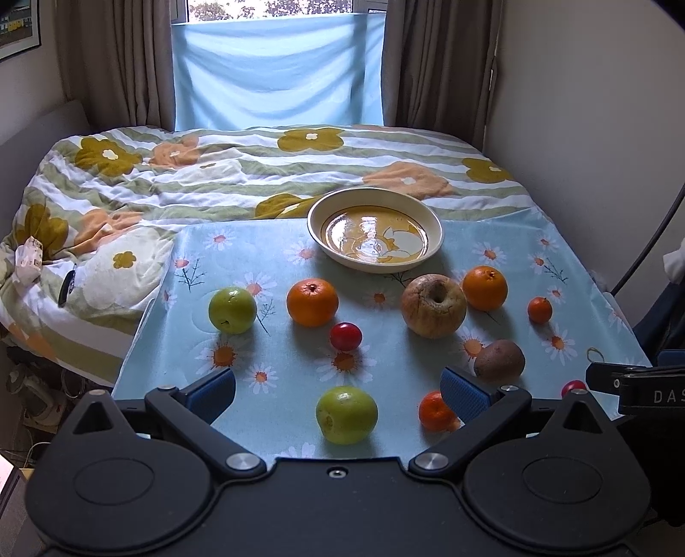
- the surface at [78, 308] camera distance (centimeters): 60
- the surface at [243, 125] z distance from camera (centimeters): 149
- depth at the surface at [503, 134] (centimeters): 123
- the surface at [498, 223] distance from lens (centimeters): 55
